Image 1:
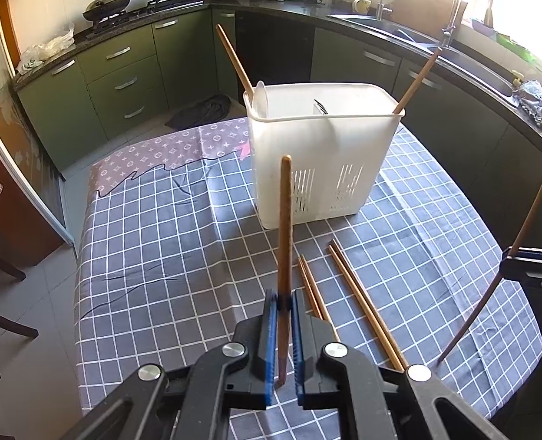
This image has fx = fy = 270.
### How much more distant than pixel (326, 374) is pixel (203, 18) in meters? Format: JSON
{"estimate_m": 1.20}

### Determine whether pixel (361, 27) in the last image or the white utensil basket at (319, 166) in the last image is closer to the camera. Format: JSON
{"estimate": "white utensil basket at (319, 166) in the last image"}

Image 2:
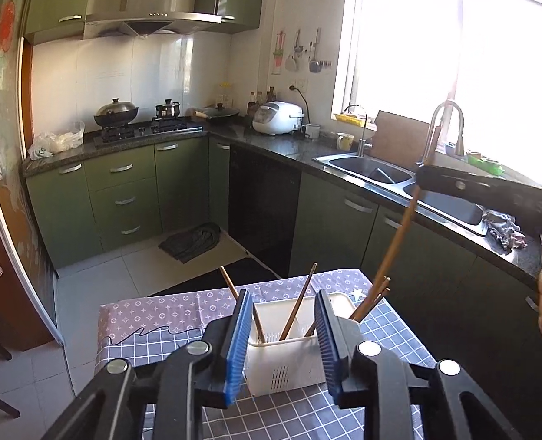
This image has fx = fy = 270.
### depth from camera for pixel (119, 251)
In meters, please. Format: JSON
{"estimate_m": 1.66}

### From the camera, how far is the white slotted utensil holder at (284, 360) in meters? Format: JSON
{"estimate_m": 0.29}

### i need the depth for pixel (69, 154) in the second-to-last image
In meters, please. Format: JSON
{"estimate_m": 1.31}

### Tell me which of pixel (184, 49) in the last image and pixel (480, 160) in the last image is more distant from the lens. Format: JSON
{"estimate": "pixel (184, 49) in the last image"}

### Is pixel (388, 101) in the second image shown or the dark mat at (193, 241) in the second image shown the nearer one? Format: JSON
{"estimate": "pixel (388, 101) in the second image shown"}

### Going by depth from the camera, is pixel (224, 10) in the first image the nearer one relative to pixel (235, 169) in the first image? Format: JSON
{"estimate": false}

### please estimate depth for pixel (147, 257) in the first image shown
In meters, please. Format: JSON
{"estimate_m": 0.30}

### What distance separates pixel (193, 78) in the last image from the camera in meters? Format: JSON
{"estimate_m": 1.95}

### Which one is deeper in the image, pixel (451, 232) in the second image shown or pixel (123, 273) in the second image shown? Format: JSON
{"estimate": "pixel (123, 273) in the second image shown"}

